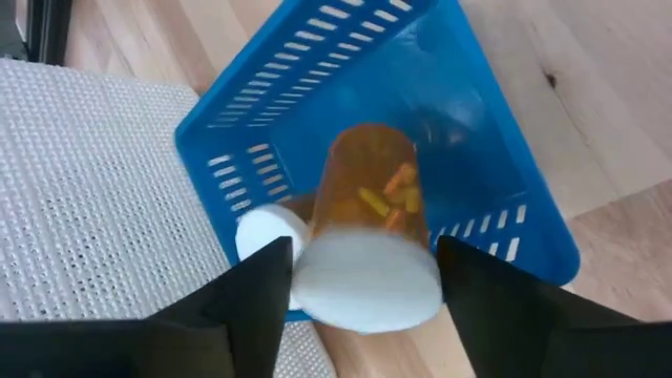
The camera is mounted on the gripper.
I'd like to know how much farther the small blue basket at pixel [461, 158] is than the orange pill bottle at pixel [370, 236] from where the camera is. 5.5 cm
Estimate depth: the point at [456, 226]. 15.5 cm
How far off is the point at [648, 32] from whoever took this picture? 10.6 cm
